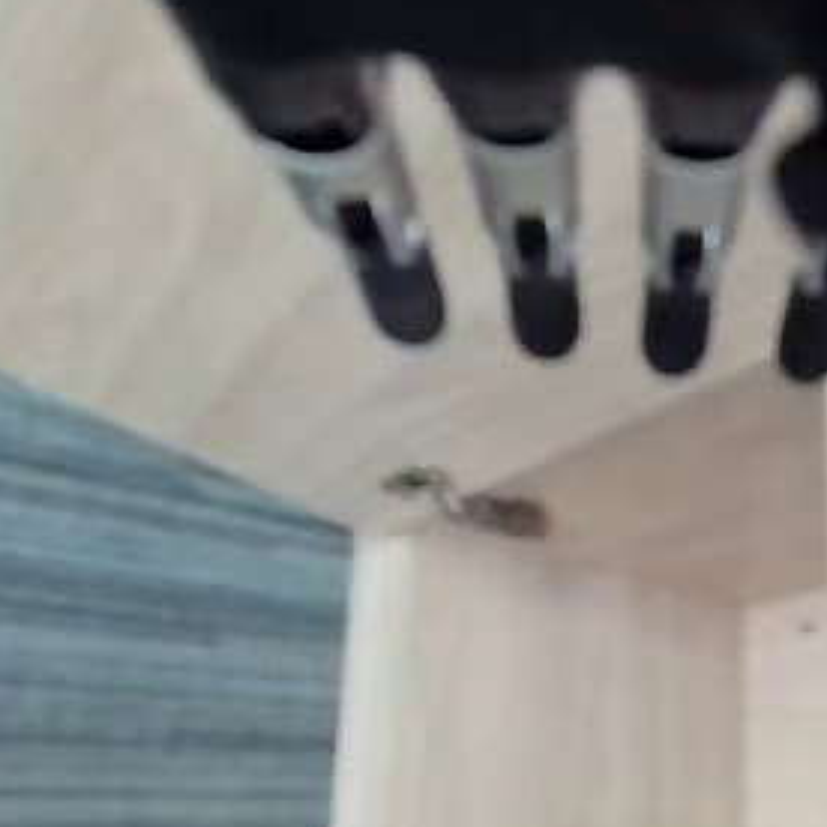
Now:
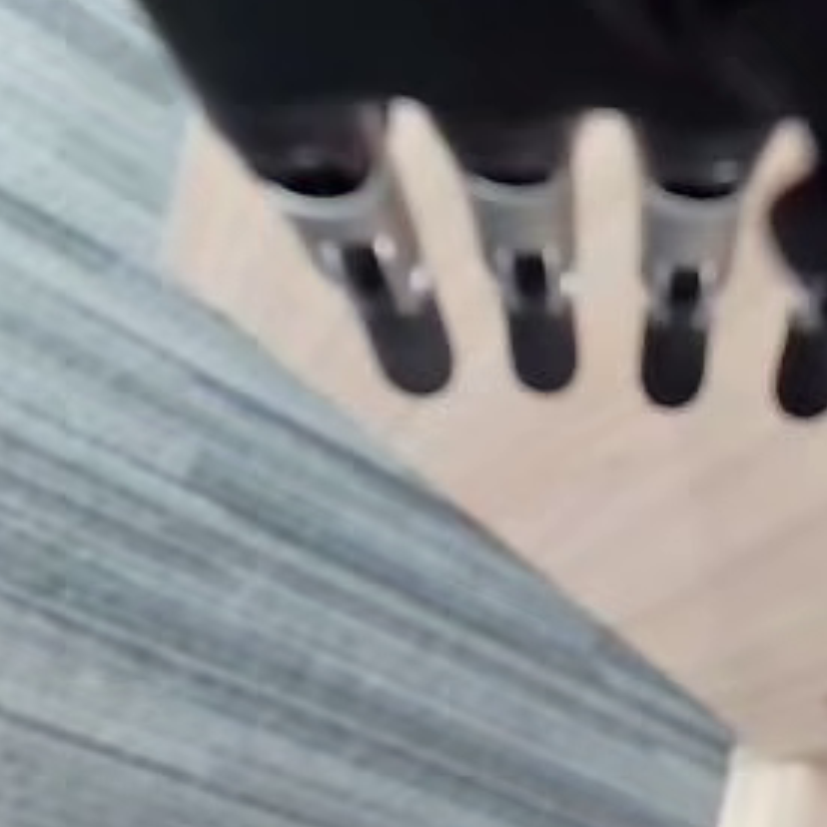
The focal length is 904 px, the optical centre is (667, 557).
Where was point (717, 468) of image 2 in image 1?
[146, 312]
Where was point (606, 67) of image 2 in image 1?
on the gripper
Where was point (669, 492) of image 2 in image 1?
[126, 334]
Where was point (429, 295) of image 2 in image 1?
moved
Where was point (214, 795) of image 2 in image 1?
out of view
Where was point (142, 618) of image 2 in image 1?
out of view
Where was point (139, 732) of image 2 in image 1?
out of view
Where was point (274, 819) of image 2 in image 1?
out of view
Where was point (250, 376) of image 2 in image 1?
out of view
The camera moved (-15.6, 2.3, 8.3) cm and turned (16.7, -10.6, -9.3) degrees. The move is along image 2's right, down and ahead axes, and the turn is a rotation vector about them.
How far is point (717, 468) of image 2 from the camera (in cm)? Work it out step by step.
Same point in image 1: (146, 312)
Lens distortion: small
Corrected for the turn = (146, 312) rotated by (-16.7, 10.6, 9.3) degrees = (386, 531)
Parallax in x = 386 - 717 = -331 px
Pixels from centre = 386 - 667 = -281 px
Depth = (focal length * move right - pixels from centre * move ahead) / parallax = (904 * (-15.6) - (-281) * 8.3) / (-331) = (-14102.4 - (-2332.3)) / (-331) = -11770.1 / (-331) = 35.6 cm
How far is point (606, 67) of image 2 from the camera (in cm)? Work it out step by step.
Same point in image 1: it moves with the camera, so can't triangulate
Depth ~ 6.8 cm
